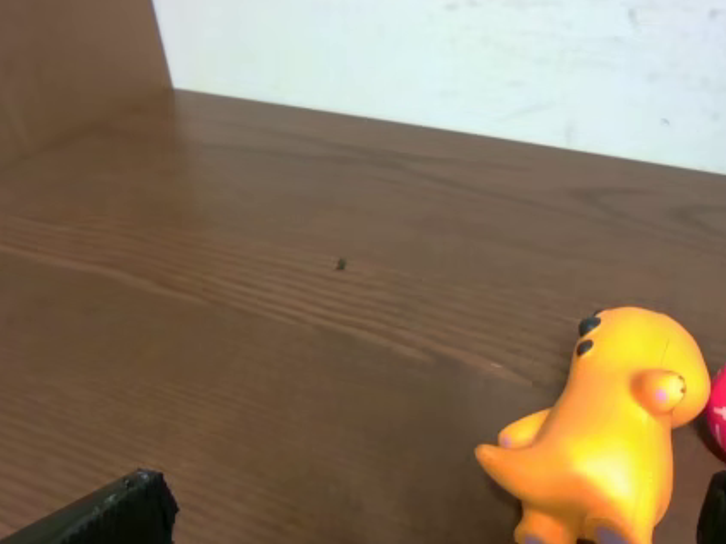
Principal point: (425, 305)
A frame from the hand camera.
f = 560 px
Where does the orange dinosaur lie, in cm, relative to the point between the gripper's closed fingertips? Use camera axes x right, y down, z forward.
(5.9, 2.5, 11.5)
